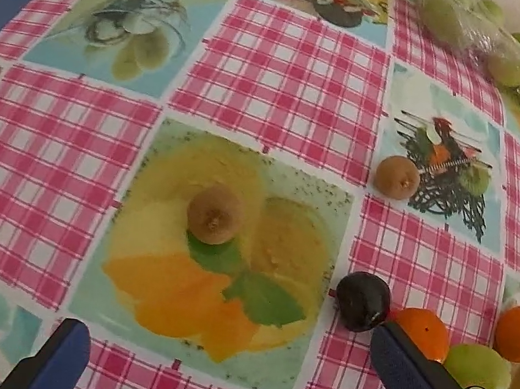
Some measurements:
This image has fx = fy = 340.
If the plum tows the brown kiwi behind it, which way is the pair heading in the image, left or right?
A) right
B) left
A
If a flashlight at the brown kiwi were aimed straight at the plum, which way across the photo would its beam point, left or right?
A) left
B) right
B
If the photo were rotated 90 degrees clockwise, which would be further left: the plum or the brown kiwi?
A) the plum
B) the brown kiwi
A
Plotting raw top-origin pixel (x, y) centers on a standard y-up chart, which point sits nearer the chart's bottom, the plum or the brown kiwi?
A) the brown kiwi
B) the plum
A
